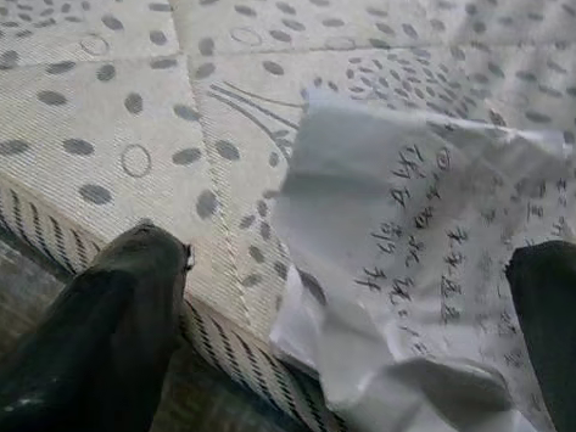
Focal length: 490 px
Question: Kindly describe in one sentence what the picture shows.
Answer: The picture shows a wrinkled white paper bearing dark handwriting, lying on a cream fabric surface with grey oval patterns and a striped edge, with dark gripper fingers at either side.

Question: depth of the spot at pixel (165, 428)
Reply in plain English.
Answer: 10.9 cm.

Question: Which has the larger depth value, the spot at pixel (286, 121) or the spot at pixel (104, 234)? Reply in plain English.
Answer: It would be the spot at pixel (286, 121).

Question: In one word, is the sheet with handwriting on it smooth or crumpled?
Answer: Crumpled

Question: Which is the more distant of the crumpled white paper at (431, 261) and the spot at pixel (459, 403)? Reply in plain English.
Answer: I think the crumpled white paper at (431, 261).

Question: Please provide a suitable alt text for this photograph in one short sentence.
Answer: A handwritten note rests on a pale, patterned quilted surface between two dark gripper fingers.

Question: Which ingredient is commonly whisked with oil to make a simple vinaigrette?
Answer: Vinegar

